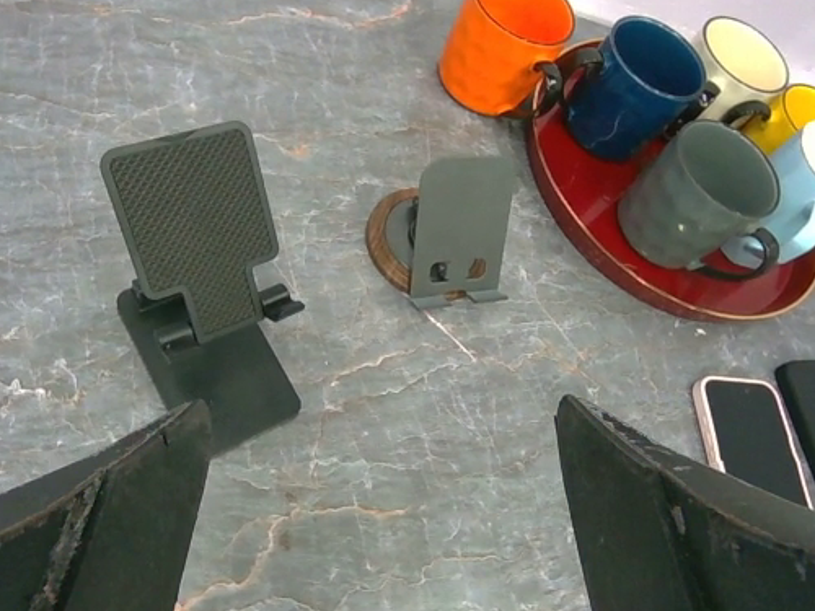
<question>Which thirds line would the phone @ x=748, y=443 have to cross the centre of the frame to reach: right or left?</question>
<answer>Left</answer>
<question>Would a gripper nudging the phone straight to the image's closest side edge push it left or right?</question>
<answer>Right</answer>
